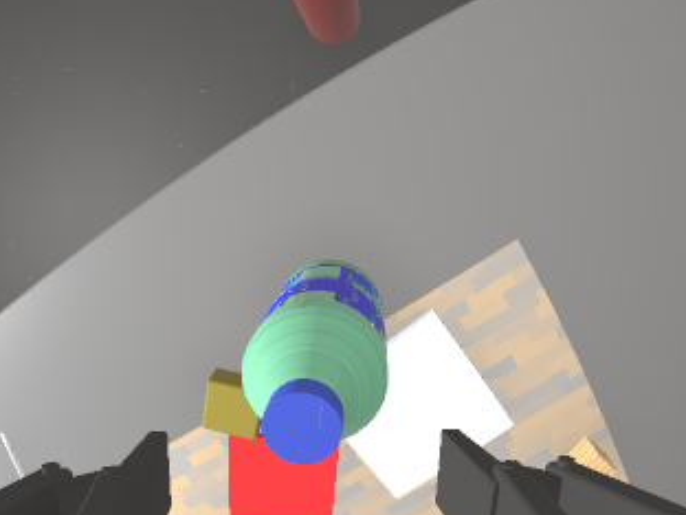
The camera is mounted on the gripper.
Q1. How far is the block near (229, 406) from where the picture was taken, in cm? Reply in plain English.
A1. The estimated depth of the block near (229, 406) from the camera is 34 cm.

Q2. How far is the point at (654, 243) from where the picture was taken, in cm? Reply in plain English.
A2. The estimated depth of the point at (654, 243) from the camera is 34 cm.

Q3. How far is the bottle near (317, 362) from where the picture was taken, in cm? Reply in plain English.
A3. The estimated depth of the bottle near (317, 362) from the camera is 22 cm.

